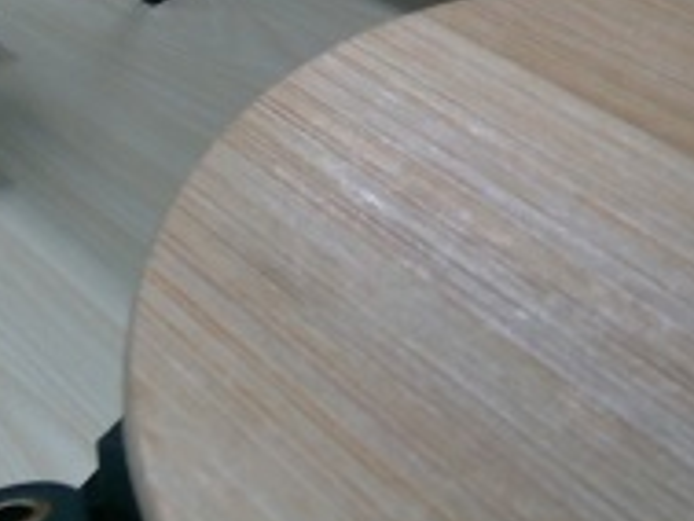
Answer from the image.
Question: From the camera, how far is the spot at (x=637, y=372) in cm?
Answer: ~6.5 cm

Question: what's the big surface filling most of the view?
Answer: a rounded wood-grain tabletop

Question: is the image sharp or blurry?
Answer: blurry, low detail

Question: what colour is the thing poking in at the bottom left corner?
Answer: It's mostly black or very dark.

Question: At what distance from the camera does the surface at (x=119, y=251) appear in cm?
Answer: ~31.5 cm

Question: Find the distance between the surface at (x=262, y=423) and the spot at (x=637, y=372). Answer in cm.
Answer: ~3.2 cm

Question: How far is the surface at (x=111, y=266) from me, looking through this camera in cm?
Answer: ~30.9 cm

